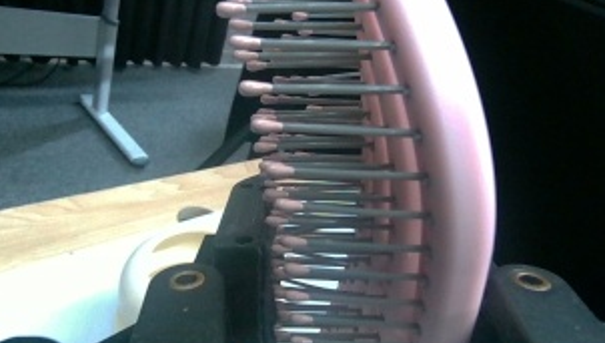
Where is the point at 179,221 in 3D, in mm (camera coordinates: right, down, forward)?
(-134, 55, 469)

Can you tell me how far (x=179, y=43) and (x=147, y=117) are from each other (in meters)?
0.680

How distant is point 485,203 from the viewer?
0.219 ft

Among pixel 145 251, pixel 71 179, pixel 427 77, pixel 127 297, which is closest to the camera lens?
pixel 427 77

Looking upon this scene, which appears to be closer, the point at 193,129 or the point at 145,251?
the point at 145,251

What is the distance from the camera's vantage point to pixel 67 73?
1971 millimetres

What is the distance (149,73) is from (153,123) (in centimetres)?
54.1

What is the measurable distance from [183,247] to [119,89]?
6.456ft

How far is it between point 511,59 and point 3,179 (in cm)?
146.6

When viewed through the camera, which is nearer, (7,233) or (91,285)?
(91,285)

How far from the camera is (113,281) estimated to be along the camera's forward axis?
350mm

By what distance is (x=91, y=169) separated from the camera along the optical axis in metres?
1.478

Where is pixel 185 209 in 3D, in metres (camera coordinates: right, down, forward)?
(-0.134, 0.044, 0.492)

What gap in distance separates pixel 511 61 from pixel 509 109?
0.379 ft

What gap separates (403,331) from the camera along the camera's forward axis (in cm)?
7.6

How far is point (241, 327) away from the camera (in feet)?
0.262

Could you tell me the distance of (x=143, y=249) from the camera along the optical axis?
0.259 meters

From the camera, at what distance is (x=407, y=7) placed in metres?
0.068

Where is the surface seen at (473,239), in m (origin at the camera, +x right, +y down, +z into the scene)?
(0.027, 0.011, 0.068)

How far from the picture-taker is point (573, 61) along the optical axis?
3.307 ft

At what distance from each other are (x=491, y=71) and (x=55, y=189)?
1307 millimetres

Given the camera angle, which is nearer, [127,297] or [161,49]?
[127,297]

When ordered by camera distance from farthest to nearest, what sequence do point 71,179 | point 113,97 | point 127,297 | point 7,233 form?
point 113,97 → point 71,179 → point 7,233 → point 127,297
